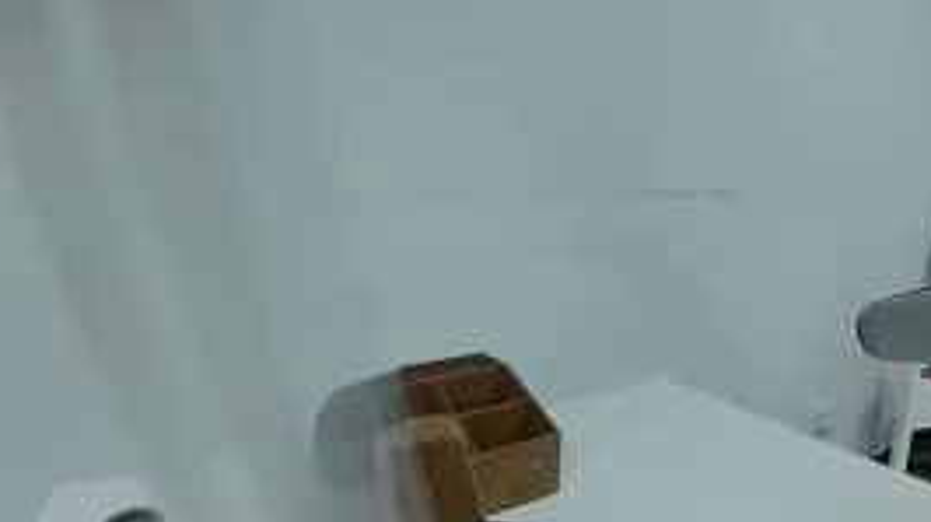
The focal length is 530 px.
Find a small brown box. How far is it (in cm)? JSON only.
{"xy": [526, 457], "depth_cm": 51.6}
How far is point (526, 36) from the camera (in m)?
0.90
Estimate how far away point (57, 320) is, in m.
0.67
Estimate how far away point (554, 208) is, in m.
0.97
